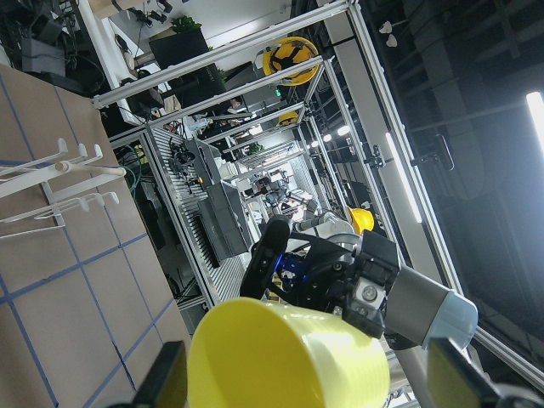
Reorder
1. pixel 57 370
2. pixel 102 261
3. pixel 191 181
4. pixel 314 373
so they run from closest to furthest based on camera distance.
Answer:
pixel 314 373, pixel 57 370, pixel 102 261, pixel 191 181

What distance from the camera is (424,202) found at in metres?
1.383

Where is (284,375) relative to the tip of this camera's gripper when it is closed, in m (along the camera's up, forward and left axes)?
(-0.014, 0.005, 0.008)

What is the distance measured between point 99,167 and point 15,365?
356 mm

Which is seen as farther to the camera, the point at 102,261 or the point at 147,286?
the point at 147,286

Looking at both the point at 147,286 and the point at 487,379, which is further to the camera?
the point at 147,286

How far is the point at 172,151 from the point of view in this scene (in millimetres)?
2052

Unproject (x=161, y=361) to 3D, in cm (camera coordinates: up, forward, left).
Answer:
(-5.0, 12.7, 3.7)

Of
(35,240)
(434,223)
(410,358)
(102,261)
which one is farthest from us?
(434,223)

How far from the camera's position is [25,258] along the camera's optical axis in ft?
2.319

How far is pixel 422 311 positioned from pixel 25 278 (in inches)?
25.71

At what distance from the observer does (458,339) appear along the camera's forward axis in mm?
423

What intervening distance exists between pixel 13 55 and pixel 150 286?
71.9cm

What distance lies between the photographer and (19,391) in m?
0.585

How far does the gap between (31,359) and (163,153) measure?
1410 mm

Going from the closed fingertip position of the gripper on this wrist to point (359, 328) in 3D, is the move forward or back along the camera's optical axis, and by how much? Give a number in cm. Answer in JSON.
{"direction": "forward", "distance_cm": 5.2}

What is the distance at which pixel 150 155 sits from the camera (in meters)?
1.837

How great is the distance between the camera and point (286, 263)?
1.156 feet

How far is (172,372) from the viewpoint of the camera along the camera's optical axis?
12.7 centimetres

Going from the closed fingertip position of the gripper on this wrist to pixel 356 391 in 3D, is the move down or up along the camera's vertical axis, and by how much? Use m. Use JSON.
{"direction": "down", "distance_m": 0.020}

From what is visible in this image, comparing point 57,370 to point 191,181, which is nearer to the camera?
point 57,370

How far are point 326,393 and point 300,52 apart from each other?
6.448 ft

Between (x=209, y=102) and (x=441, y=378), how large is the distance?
1.817 meters

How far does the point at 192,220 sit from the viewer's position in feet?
6.437

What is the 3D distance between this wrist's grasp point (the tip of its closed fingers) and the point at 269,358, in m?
0.019

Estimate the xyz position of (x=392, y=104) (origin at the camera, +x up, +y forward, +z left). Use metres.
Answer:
(0.343, 1.345, -0.402)

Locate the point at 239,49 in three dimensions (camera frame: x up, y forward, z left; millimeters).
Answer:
(503, 1271, 113)
